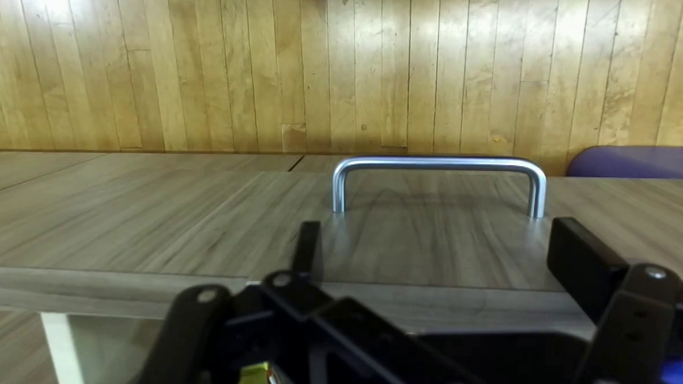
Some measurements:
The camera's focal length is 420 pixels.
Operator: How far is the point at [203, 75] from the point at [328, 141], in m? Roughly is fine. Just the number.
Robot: 0.32
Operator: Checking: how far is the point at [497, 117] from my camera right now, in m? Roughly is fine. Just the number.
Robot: 0.89
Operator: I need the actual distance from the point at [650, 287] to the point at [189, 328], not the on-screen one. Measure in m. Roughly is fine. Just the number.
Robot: 0.11
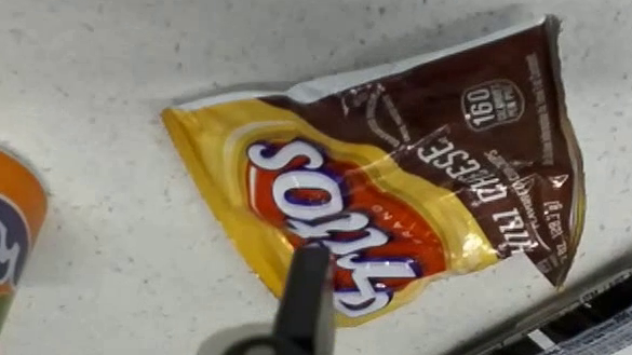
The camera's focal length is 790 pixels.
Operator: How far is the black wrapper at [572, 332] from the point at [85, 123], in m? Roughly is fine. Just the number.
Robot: 0.21
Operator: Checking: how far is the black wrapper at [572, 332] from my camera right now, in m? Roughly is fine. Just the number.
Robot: 0.33
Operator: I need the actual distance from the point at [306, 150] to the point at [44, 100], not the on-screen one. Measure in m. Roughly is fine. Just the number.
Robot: 0.09
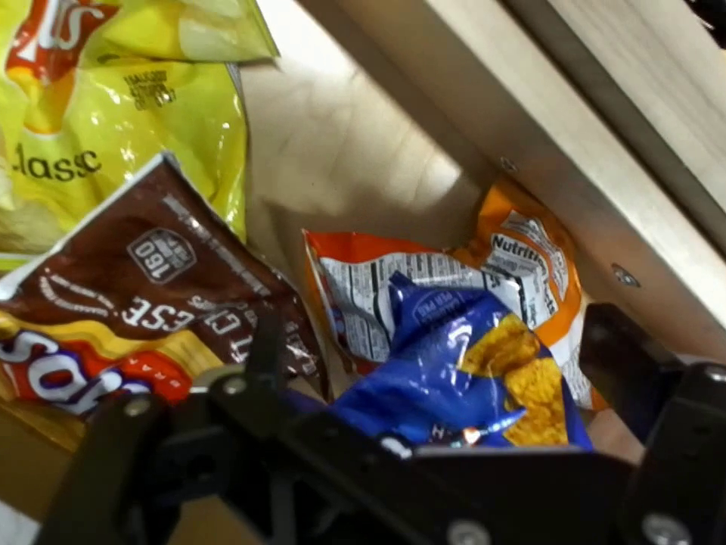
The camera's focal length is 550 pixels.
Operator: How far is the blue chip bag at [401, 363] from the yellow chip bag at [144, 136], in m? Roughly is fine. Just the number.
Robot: 0.12
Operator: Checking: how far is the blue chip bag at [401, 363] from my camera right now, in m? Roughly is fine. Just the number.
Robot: 0.19
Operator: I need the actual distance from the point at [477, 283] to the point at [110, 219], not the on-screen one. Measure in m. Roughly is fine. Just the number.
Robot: 0.12
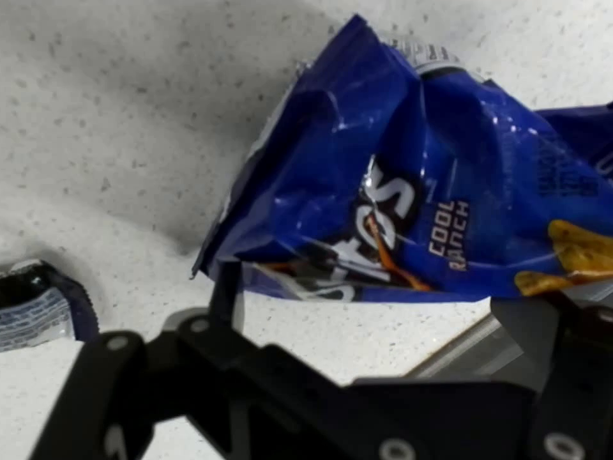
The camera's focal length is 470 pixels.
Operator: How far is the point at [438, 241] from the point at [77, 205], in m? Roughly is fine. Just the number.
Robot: 0.14
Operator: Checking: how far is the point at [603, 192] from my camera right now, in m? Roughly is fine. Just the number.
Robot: 0.11
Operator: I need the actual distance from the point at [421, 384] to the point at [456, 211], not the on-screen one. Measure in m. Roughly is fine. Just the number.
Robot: 0.05
